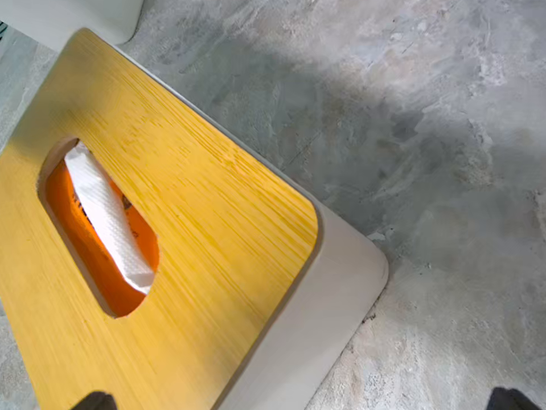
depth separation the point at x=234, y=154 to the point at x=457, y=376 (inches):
1.2
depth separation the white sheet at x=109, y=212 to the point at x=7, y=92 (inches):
12.4
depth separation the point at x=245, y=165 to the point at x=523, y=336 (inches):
1.0
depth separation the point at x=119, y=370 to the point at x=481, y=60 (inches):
1.9
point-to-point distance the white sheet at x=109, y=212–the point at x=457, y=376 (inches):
6.6
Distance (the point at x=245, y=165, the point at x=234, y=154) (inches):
0.3
